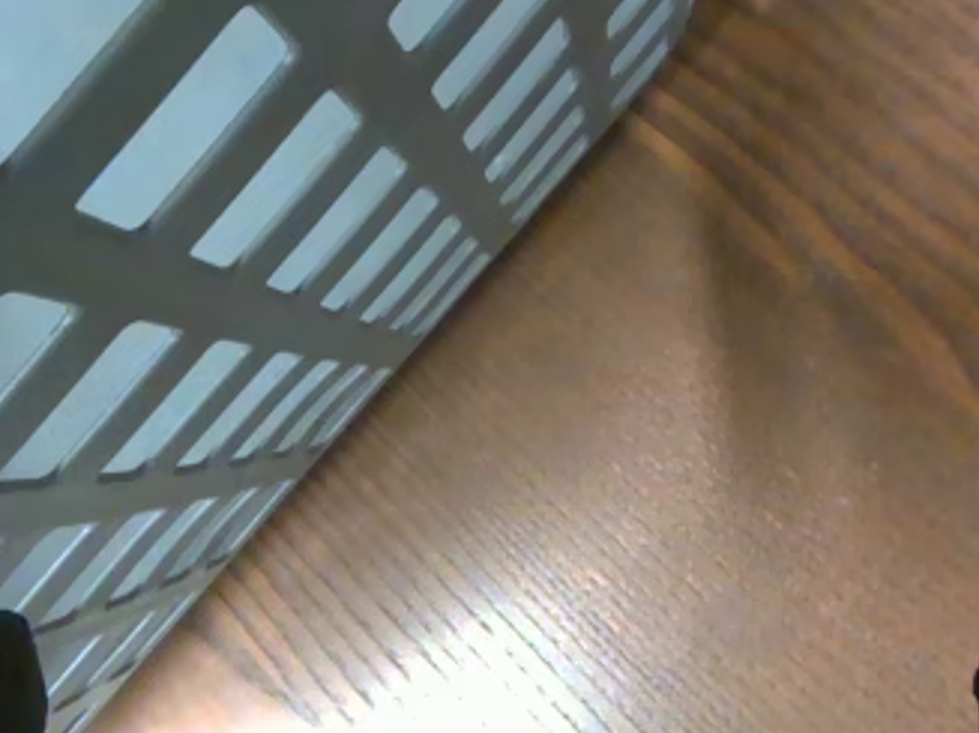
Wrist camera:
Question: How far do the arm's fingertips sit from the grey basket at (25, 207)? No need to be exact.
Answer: Approximately 6 cm.

